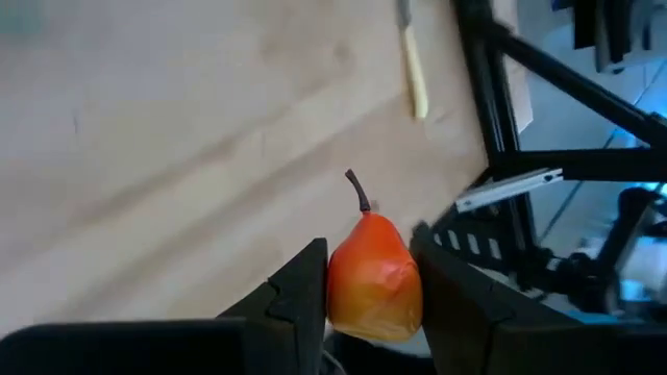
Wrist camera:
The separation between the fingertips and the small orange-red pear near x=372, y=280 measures 2.3 cm.
